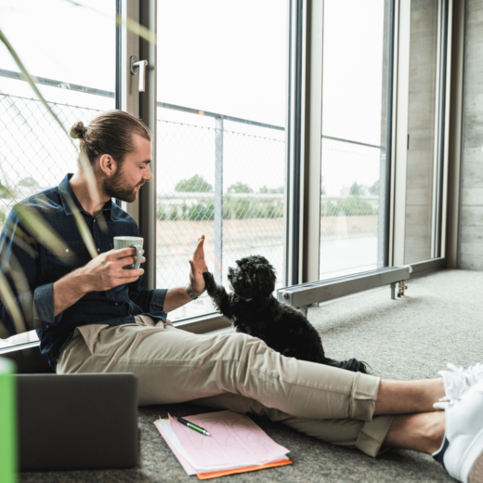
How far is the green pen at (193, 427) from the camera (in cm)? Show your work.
Opposite edges: (176, 417), (210, 434)
Real size across the view ~ 10.3 cm
Apparent size = sqrt((210 - 176)**2 + (434 - 417)**2) = 38 px
Focal length ~ 460 px
Distance = focal length * real size / apparent size = 460 * 10.3 / 38 = 124.7 cm
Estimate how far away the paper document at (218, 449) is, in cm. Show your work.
Opposite edges: (154, 422), (290, 462)
Real size across the view ~ 35.3 cm
Apparent size = sqrt((290 - 154)**2 + (462 - 422)**2) = 142 px
Distance = focal length * real size / apparent size = 460 * 35.3 / 142 = 114.4 cm
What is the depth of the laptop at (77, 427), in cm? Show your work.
Opposite edges: (17, 422), (137, 422)
Real size across the view ~ 26.3 cm
Apparent size = 137 - 17 = 120 px
Distance = focal length * real size / apparent size = 460 * 26.3 / 120 = 100.8 cm
